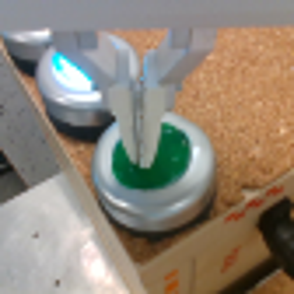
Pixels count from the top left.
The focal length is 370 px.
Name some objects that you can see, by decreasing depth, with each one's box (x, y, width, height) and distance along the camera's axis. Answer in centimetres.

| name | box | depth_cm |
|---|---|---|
| metal plate | [0, 52, 60, 134] | 133.5 |
| metal plate | [0, 175, 130, 119] | 66.4 |
| wooden box | [0, 56, 294, 238] | 27.6 |
| black plastic part | [259, 200, 35, 76] | 26.4 |
| silver round push light | [4, 28, 48, 35] | 26.4 |
| black plastic part | [49, 116, 56, 28] | 24.1 |
| silver round push light | [35, 35, 105, 105] | 22.0 |
| silver round push light | [91, 112, 126, 122] | 18.4 |

